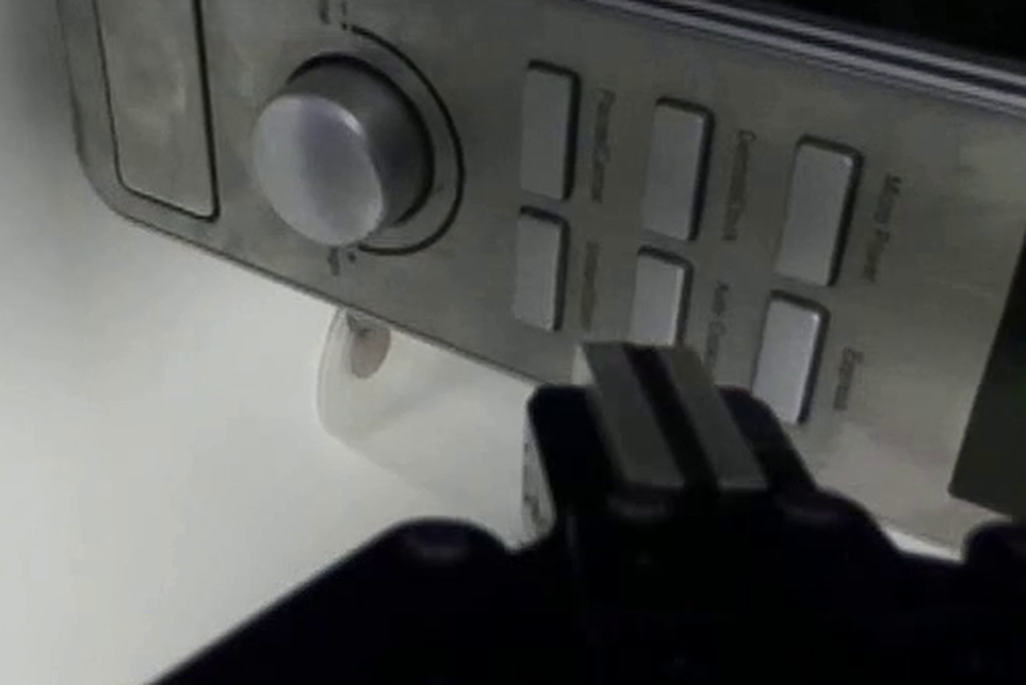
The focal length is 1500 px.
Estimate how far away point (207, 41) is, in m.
0.26
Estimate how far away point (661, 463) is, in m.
0.14
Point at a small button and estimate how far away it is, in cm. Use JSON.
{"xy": [677, 154], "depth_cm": 21.1}
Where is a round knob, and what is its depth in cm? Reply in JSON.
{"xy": [340, 133], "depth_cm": 23.7}
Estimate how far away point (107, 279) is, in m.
0.34
